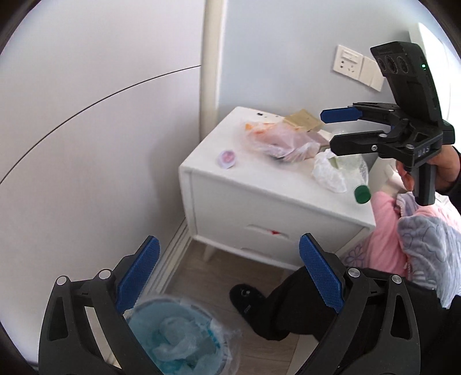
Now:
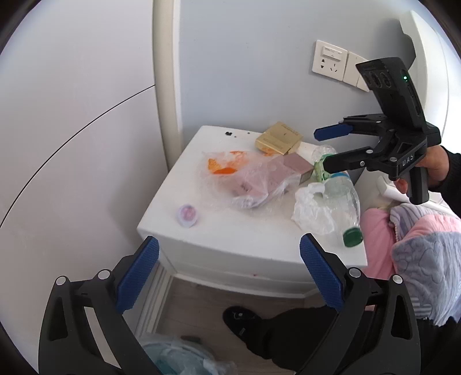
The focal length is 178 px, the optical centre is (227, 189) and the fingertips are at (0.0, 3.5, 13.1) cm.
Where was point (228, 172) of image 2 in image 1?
[261, 132]
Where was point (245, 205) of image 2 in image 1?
[277, 153]
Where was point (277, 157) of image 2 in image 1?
[301, 131]
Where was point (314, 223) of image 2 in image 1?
[329, 182]
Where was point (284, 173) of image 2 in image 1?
[307, 140]
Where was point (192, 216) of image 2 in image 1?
[231, 160]
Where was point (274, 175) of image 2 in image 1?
[298, 140]
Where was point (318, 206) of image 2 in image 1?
[333, 169]
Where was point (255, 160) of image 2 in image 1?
[284, 128]
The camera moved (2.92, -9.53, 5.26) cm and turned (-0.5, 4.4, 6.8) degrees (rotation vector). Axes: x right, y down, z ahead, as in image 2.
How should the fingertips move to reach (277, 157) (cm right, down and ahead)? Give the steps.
Match in image 1: (301, 131)
Lens distortion: too large to triangulate
Estimated depth ≈ 32.4 cm
Right of the camera ≈ 9.5 cm
Down from the camera ≈ -6.1 cm
From the fingertips = (right, down, depth) - fingertips = (9.5, -6.1, 32.4) - (0.0, 3.5, 13.1) = (9.5, -9.6, 19.3) cm
Is that point where the fingertips would close? no
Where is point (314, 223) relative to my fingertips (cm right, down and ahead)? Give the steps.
Match in image 1: (329, 182)
Lens distortion: too large to triangulate
Estimated depth ≈ 25.9 cm
Right of the camera ≈ 14.0 cm
Down from the camera ≈ 5.6 cm
From the fingertips = (right, down, depth) - fingertips = (14.0, 5.6, 25.9) - (0.0, 3.5, 13.1) = (14.0, 2.1, 12.8) cm
Is that point where the fingertips would close? no
